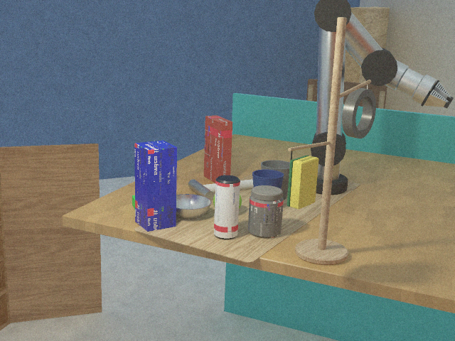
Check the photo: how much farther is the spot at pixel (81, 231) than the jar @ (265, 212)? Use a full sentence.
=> Taking the jar @ (265, 212) as the reference, the spot at pixel (81, 231) is farther away by 1.06 meters.
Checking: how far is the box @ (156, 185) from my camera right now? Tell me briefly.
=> The box @ (156, 185) appears at a camera distance of 1.35 meters.
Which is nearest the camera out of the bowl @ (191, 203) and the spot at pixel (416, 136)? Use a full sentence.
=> For the bowl @ (191, 203) versus the spot at pixel (416, 136), closer to the camera is the bowl @ (191, 203).
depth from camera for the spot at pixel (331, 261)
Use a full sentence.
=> The spot at pixel (331, 261) is at a depth of 1.23 meters.
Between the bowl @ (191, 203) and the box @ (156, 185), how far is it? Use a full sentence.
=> The segment joining the box @ (156, 185) and the bowl @ (191, 203) has a length of 0.19 meters.
